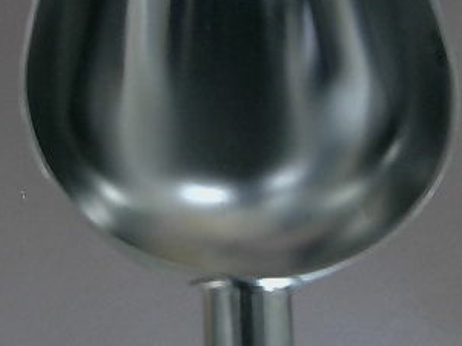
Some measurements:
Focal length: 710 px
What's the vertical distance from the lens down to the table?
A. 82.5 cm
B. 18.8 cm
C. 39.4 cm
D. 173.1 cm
C
